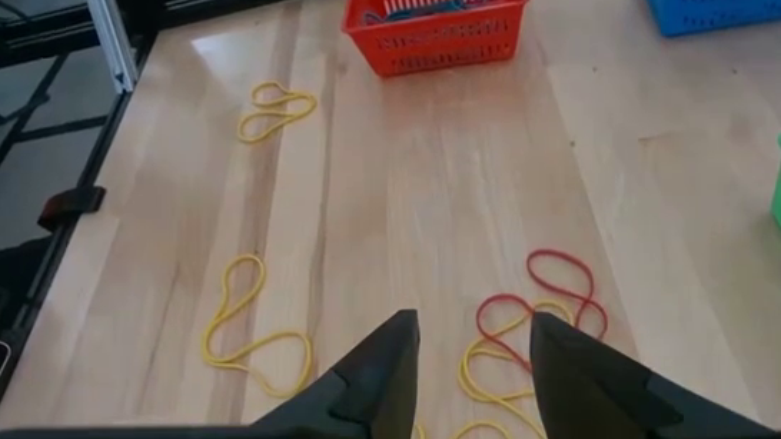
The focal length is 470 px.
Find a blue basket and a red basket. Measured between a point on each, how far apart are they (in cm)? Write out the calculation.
Blue basket: pixel (691, 10), depth ≈ 35.6 cm
Red basket: pixel (439, 40), depth ≈ 38.2 cm
Gap in the image plane ≈ 19.6 cm
Depth gap = 38.2 - 35.6 = 2.6 cm
Distance = sqrt(gap in the image plane^2 + depth gap^2) = sqrt(19.6^2 + 2.6^2) = 19.8 cm
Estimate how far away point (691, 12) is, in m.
0.357
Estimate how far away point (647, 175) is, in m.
0.314
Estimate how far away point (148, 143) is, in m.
0.440
